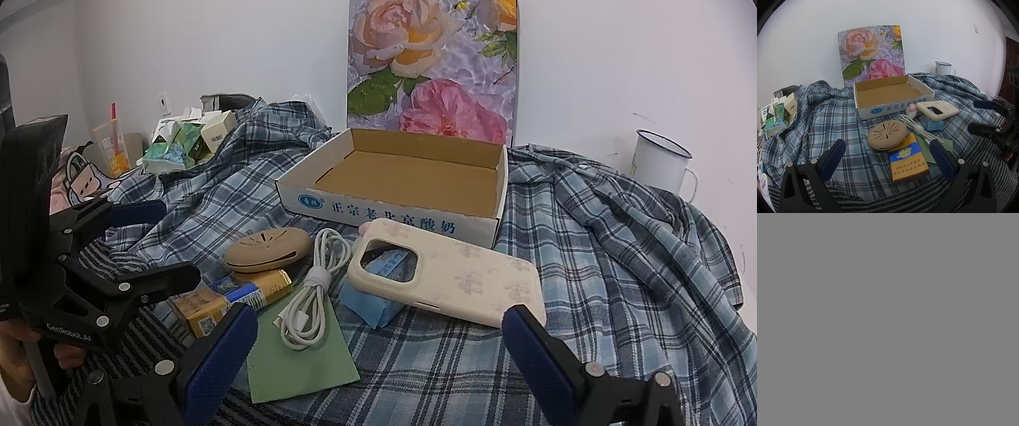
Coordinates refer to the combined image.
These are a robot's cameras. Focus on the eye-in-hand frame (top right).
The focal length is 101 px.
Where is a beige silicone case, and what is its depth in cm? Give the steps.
Position in the image: (887, 134)
Edges: (868, 143), (906, 126)
Apparent size = √((906 - 868)² + (143 - 126)²) = 42 px
Real size ≈ 7.9 cm
Distance = focal length · real size / apparent size = 101 · 7.9 / 42 = 19.0 cm
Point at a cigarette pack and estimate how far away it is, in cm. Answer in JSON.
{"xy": [908, 161], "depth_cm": 13.0}
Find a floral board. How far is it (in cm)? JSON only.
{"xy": [871, 52], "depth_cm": 39.2}
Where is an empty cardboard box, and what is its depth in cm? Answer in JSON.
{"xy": [893, 95], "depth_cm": 35.5}
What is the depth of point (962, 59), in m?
0.61
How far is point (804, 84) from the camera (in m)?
0.38
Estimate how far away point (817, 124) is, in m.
0.23
